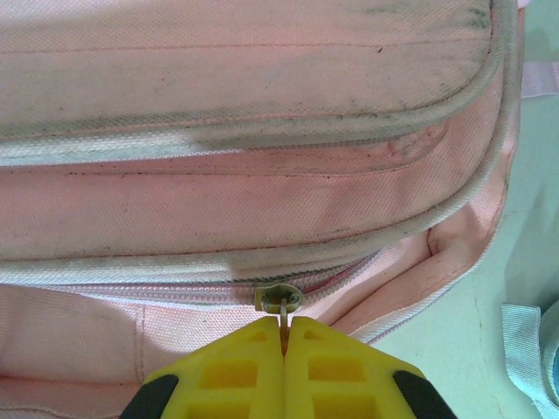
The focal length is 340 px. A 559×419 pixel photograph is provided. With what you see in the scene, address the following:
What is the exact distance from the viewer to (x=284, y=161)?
10.5 centimetres

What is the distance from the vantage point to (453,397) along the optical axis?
21.8 cm

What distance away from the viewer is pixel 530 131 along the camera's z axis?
9.92 inches

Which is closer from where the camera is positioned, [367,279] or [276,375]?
[276,375]

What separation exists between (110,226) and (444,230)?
0.395ft

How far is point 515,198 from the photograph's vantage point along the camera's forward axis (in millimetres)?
243

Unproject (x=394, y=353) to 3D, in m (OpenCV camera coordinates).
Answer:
(0.071, 0.090, 0.211)

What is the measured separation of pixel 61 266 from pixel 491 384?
260 mm

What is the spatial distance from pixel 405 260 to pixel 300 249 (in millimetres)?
61

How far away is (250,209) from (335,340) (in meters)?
0.04

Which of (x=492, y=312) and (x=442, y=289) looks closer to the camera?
(x=442, y=289)

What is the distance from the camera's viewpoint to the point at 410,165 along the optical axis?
11.4cm

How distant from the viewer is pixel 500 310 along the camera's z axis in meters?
0.23

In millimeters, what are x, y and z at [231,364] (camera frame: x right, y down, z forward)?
(-10, 33, 72)

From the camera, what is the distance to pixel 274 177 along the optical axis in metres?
0.10

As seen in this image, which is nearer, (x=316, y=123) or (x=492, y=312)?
(x=316, y=123)

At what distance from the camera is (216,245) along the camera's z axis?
9.3 centimetres

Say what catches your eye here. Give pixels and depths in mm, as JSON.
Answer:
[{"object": "backpack", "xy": [263, 131], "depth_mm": 91}]
